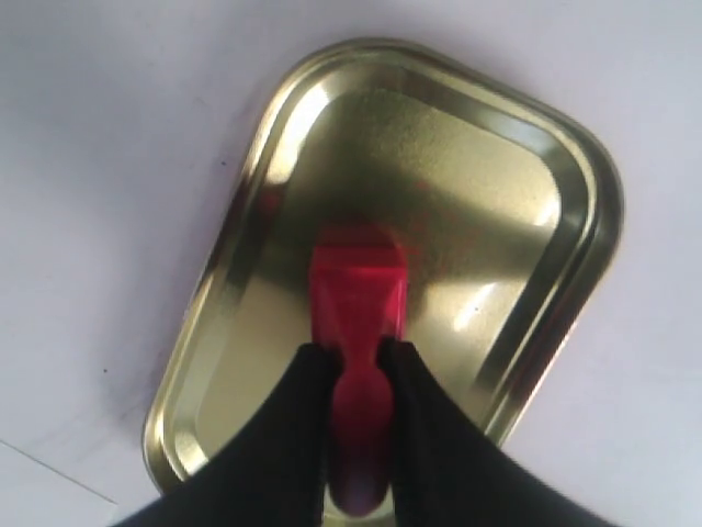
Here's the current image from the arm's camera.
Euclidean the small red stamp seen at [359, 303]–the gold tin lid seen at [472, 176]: 0.042 meters.
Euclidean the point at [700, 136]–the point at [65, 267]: 0.157 meters.
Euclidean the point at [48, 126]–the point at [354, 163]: 0.073 meters.
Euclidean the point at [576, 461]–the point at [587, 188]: 0.077 meters.
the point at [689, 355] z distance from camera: 0.139 meters.
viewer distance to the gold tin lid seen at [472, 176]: 0.129 meters.
